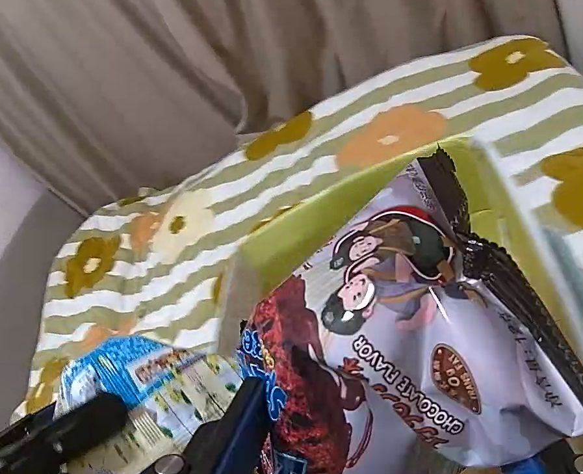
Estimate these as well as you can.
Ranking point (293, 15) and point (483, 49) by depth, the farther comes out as point (293, 15).
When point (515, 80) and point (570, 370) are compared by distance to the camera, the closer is point (570, 370).
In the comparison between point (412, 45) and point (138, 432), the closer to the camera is point (138, 432).
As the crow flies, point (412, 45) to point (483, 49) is 0.31 m.
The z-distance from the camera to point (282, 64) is 1.30 m.
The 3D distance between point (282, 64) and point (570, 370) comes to 1.39 m.
